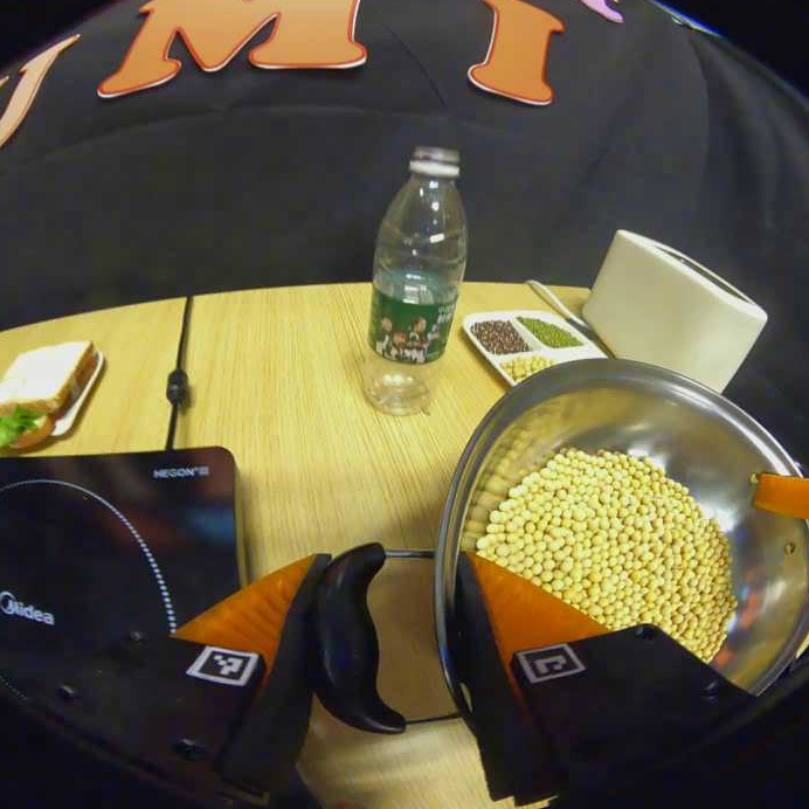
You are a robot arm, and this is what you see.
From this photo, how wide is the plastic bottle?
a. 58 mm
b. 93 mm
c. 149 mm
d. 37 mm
a
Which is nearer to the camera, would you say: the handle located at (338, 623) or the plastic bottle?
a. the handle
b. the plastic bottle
a
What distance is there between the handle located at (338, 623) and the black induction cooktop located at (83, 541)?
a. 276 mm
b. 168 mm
b
